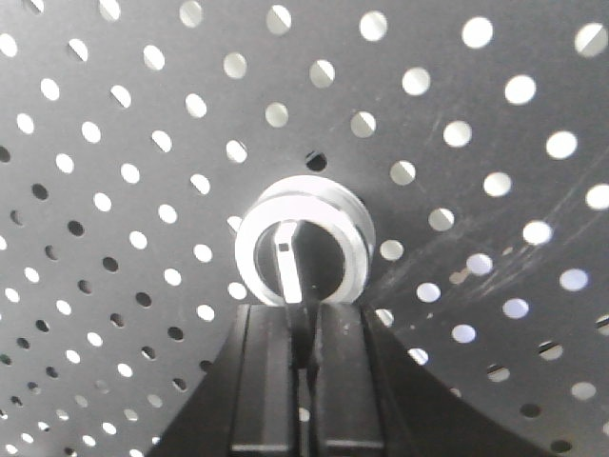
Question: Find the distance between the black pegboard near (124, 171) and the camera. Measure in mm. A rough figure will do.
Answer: Around 149 mm

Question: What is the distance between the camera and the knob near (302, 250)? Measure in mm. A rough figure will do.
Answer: Around 120 mm

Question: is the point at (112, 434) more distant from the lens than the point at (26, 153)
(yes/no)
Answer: Yes

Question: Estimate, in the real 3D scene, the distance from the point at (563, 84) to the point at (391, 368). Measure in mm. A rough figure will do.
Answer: Around 78 mm

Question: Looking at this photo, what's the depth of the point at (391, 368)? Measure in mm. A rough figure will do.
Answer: Around 84 mm

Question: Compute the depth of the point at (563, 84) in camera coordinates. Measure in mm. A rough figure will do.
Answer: Around 111 mm

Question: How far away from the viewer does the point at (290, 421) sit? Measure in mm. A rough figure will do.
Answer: Around 77 mm

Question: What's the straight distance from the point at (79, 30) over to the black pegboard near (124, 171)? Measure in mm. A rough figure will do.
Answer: Around 42 mm

